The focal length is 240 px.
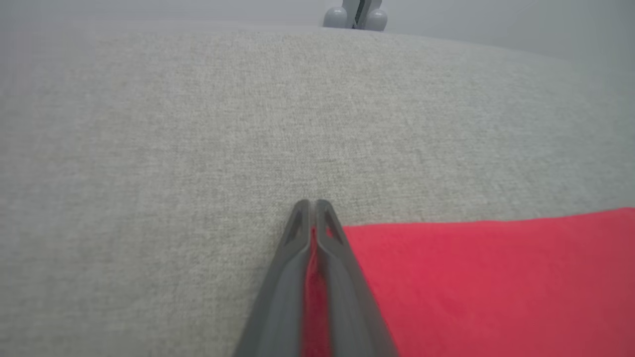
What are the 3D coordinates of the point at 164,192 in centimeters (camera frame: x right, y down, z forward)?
(-5.9, 0.1, 9.2)

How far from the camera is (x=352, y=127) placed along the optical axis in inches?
4.89

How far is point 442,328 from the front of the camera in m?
0.084

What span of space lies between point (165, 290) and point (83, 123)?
85 millimetres

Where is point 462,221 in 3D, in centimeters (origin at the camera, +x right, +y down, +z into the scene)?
(6.5, 1.4, 10.8)

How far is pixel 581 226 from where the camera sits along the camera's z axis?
115 millimetres

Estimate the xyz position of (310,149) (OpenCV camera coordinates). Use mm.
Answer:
(-4, -18, 113)

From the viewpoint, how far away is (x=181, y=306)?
7.6 centimetres

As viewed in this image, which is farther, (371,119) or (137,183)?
(371,119)

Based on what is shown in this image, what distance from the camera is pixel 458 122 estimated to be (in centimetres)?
14.1

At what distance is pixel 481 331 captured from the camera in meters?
0.086

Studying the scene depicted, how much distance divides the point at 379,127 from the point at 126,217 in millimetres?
119

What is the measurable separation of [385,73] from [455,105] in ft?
0.158

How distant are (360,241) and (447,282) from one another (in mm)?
37

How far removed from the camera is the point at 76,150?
9.5 cm

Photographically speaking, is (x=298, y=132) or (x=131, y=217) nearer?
(x=131, y=217)

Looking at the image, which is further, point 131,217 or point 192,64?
point 192,64

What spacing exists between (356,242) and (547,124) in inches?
6.62

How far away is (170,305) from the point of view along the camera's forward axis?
7.6 cm

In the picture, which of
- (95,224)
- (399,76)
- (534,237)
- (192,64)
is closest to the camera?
(95,224)

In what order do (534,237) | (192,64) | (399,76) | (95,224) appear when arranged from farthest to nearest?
(399,76) > (192,64) > (534,237) > (95,224)

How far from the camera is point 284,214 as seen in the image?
3.77 inches

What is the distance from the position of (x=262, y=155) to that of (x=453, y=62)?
0.169m
